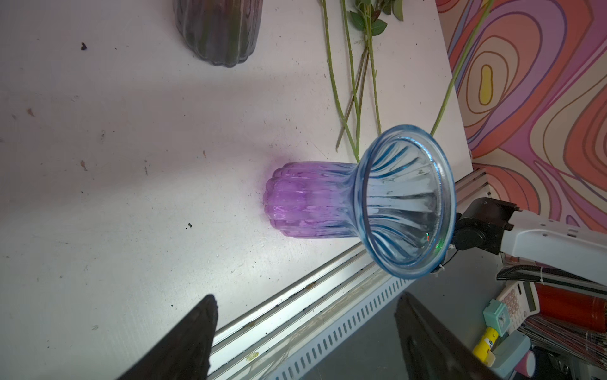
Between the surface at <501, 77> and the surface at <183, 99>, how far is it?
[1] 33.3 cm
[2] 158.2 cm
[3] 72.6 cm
[3] 72.6 cm
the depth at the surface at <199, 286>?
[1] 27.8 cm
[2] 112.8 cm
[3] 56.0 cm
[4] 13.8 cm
[1] 27.8 cm
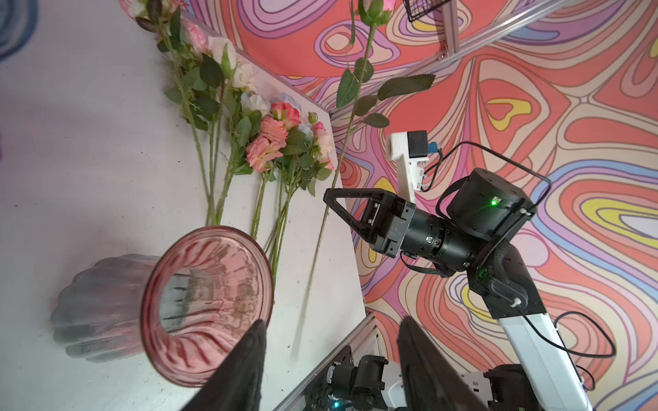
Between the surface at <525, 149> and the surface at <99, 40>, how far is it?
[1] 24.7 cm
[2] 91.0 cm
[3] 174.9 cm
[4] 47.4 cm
[2] 91.0 cm
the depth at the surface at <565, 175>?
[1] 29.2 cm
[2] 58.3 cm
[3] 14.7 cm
[2] 58.3 cm
